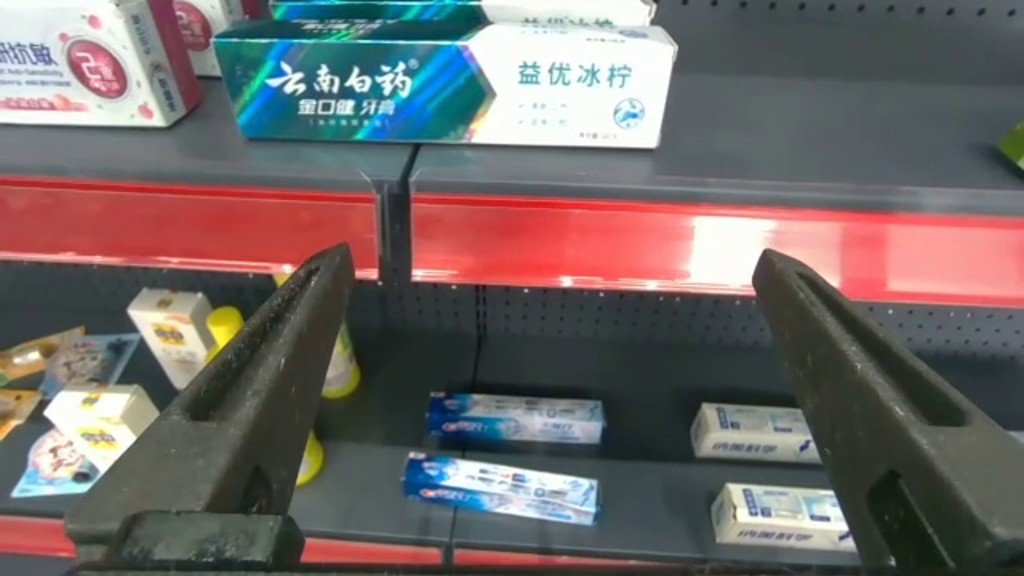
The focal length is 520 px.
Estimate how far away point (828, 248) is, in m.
0.235
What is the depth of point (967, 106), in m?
0.322
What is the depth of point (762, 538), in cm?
50.7
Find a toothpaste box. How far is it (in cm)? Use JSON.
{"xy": [482, 487], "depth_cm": 52.9}
